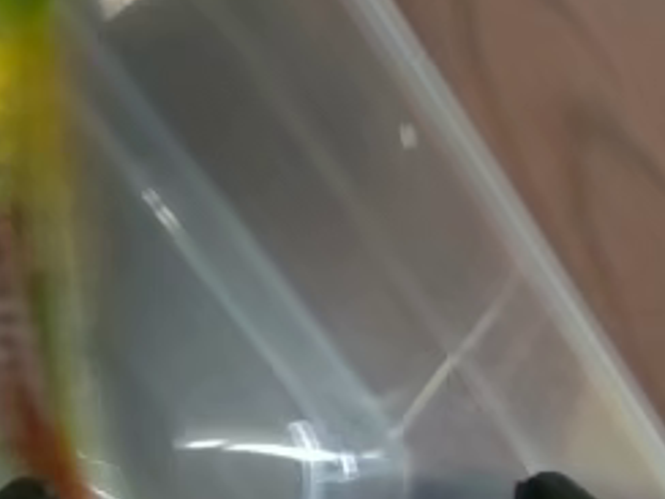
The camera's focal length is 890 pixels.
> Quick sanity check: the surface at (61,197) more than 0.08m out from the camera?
yes
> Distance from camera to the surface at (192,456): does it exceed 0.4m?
no
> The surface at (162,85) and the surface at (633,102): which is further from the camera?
surface at (633,102)
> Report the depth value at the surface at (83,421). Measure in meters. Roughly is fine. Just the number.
0.21
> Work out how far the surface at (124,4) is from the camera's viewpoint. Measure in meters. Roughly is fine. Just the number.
0.22
